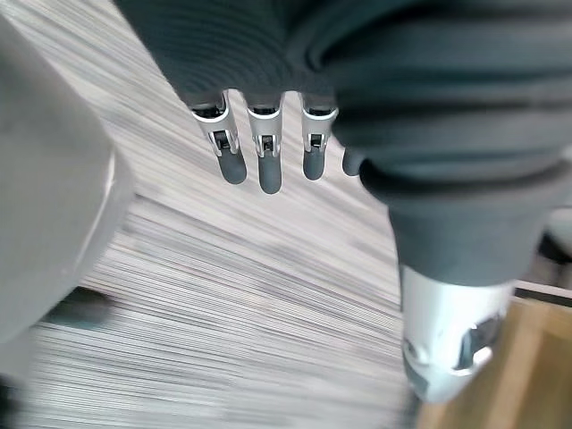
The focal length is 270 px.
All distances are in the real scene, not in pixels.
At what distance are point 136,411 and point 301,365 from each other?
361 millimetres

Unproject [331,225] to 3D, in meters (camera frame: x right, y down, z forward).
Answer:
(0.096, 0.009, 0.691)

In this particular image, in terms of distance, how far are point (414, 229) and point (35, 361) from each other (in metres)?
0.613

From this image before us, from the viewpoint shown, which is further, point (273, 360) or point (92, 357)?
point (273, 360)

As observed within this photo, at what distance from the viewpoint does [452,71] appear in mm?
42

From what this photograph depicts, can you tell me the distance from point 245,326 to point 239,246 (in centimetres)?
18.3

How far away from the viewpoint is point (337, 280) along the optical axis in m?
0.713

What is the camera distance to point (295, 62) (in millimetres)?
61

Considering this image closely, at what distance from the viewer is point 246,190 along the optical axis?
575 mm

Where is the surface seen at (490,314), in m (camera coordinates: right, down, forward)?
(0.046, 0.022, 0.064)

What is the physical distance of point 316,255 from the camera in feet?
2.217

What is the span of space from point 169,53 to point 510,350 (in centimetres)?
89.4

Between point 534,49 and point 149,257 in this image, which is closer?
point 534,49

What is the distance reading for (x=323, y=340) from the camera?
704 mm

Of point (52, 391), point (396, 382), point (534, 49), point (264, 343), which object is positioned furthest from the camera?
point (396, 382)

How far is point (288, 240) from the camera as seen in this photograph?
0.634m

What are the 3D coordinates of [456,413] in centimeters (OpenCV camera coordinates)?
(43.5, 51.4, 72.0)

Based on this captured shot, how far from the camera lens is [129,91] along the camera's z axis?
1.516ft

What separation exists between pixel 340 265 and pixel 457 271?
664mm

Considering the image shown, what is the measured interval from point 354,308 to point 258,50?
0.762 meters

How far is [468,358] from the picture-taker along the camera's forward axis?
3.00 inches

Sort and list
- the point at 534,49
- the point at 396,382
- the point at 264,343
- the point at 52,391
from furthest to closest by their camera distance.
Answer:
the point at 396,382, the point at 264,343, the point at 52,391, the point at 534,49
